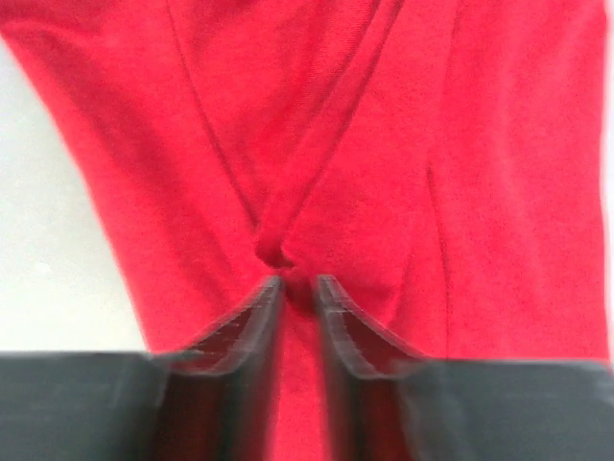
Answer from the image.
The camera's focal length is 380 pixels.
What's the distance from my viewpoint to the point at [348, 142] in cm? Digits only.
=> 15.5
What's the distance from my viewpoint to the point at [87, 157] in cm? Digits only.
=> 14.4
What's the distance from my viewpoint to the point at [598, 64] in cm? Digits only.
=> 18.1
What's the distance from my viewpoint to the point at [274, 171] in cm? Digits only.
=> 16.3
